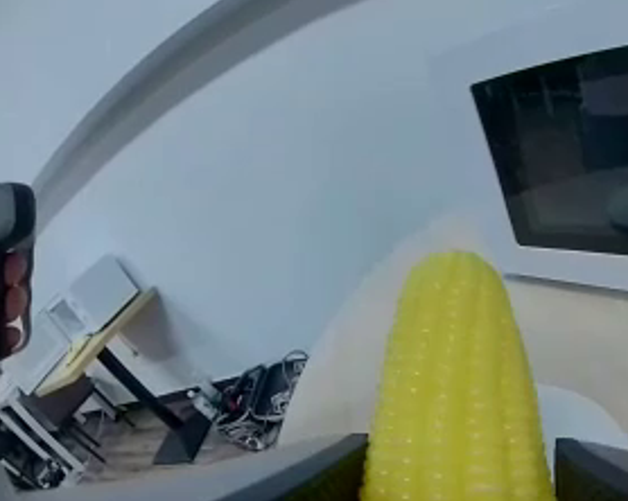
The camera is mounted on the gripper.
How far would I have to move to get from the corn cob at (448, 389) to the spot at (461, 289) in a straight line? Roughly is fine. About 3 centimeters
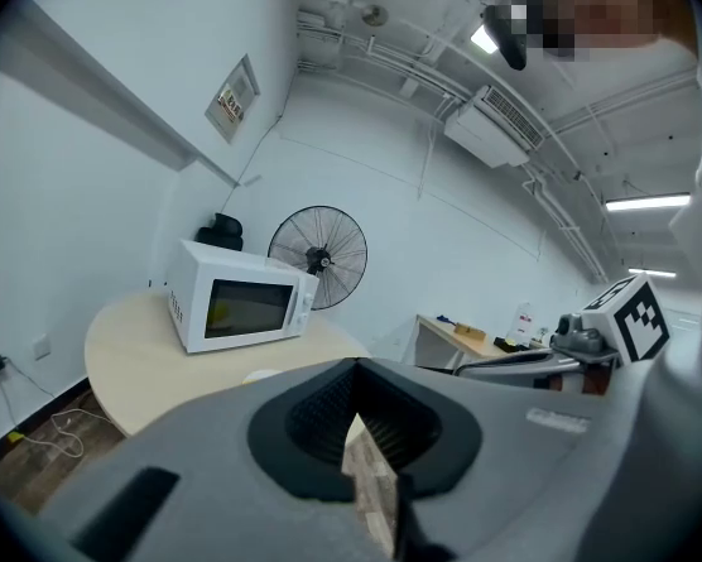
How far would I have to move to get from the spot at (414, 358) to the spot at (345, 302) in a straight line? Roughly is fine. About 117 centimeters
